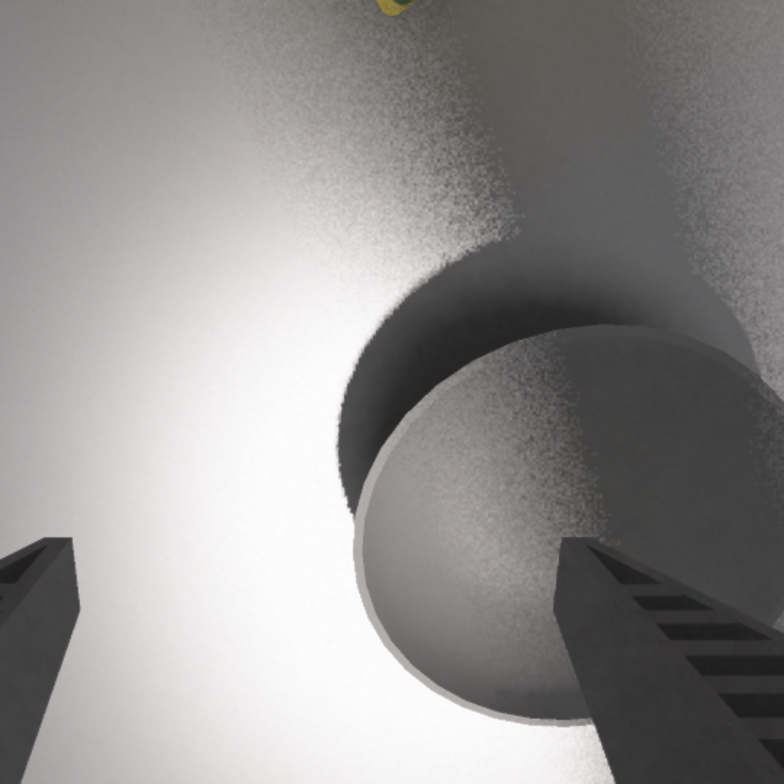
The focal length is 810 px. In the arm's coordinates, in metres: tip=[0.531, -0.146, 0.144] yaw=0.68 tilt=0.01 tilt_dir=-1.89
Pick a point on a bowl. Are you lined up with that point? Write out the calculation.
Bowl: pixel (574, 465)
Going straight down, the gripper lands at: (317, 309)
Error right in the picture ~ 0.084 m
Error up in the picture ~ -0.052 m
Picture right, in the arm's axes = (cos(yaw), sin(yaw)) = (cos(0.68), sin(0.68)) = (0.778, 0.629)
Picture up, in the arm's axes = (-sin(yaw), cos(yaw)) = (-0.629, 0.778)
Move = error right * picture right + error up * picture up = 0.084 * (0.778, 0.629) + (-0.052) * (-0.629, 0.778) = (0.098, 0.012) m
Target = tip + move = (0.531, -0.146) + (0.098, 0.012) = (0.629, -0.134) m
Distance to move = sqrt(0.098**2 + 0.012**2) = 0.099 m
Lined up (within 0.02 m)? 0.099 >= 0.02, so no
